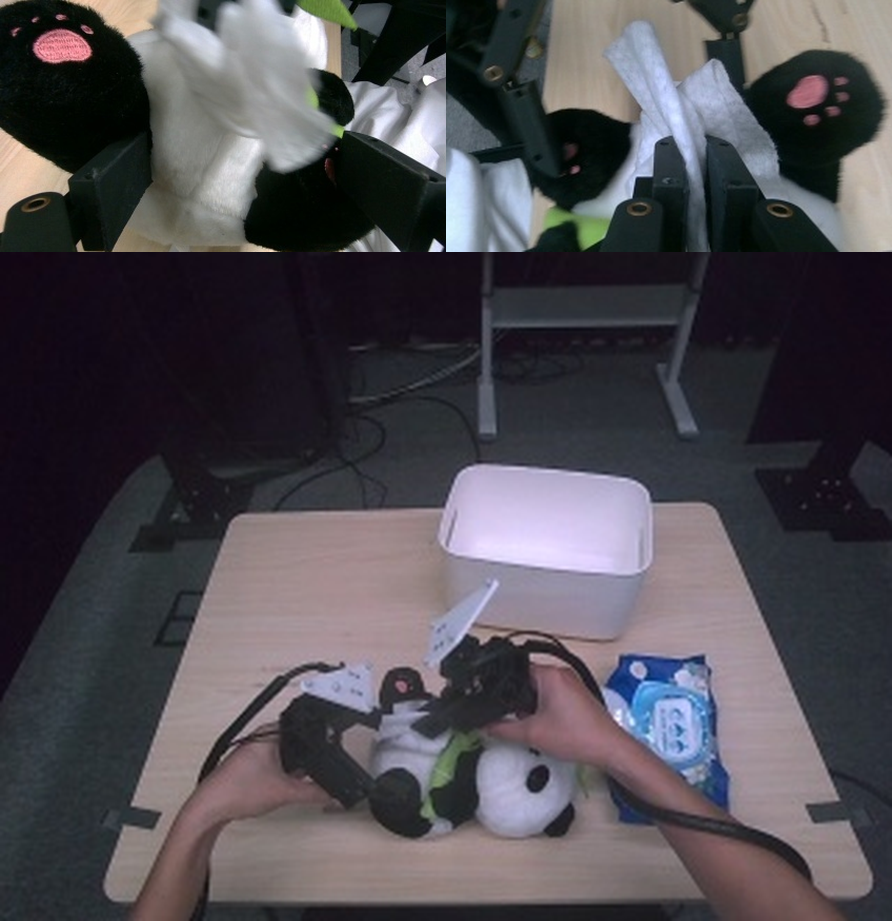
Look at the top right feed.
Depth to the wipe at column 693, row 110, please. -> 10.9 cm.
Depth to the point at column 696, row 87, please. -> 11.7 cm.
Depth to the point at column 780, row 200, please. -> 7.1 cm.
